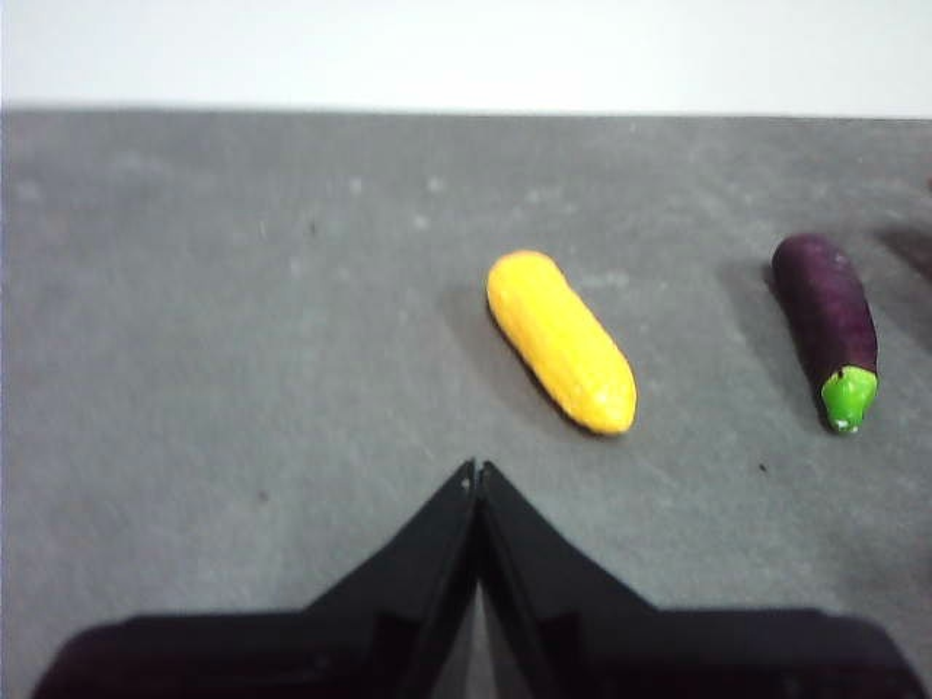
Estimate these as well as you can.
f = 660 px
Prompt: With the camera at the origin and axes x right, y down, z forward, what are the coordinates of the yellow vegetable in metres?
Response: 0.040, -0.005, 0.317

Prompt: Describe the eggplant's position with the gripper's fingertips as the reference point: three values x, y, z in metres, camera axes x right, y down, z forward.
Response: 0.185, -0.038, 0.217

